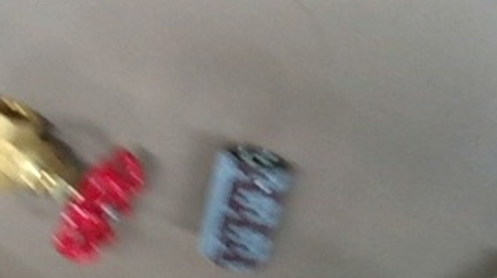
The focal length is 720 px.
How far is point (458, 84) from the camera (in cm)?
30.0
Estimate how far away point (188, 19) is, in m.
0.300
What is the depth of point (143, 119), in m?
0.315
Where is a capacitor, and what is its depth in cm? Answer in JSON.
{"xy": [253, 178], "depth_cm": 29.0}
